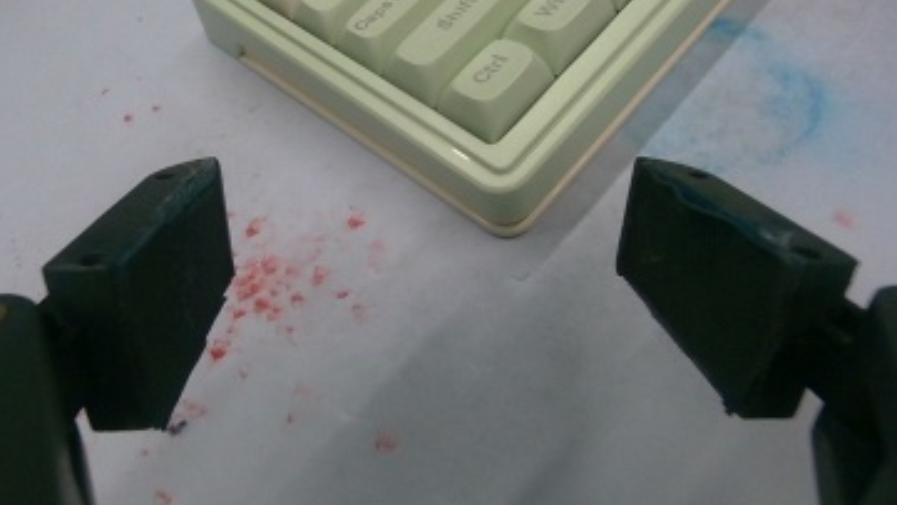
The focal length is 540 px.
I'd like the distance from the camera to the keyboard. Use cm. Round it. -> In camera coordinates, the keyboard has a depth of 13 centimetres.
gripper aperture needed for the Ctrl key near x=498, y=85 in cm? Round it. -> A grasp on the Ctrl key near x=498, y=85 requires a jaw opening of about 2 centimetres.
Give me the range from the camera to the Ctrl key near x=498, y=85. Use cm. Round it. -> From where the picture was taken, the Ctrl key near x=498, y=85 is about 12 centimetres away.
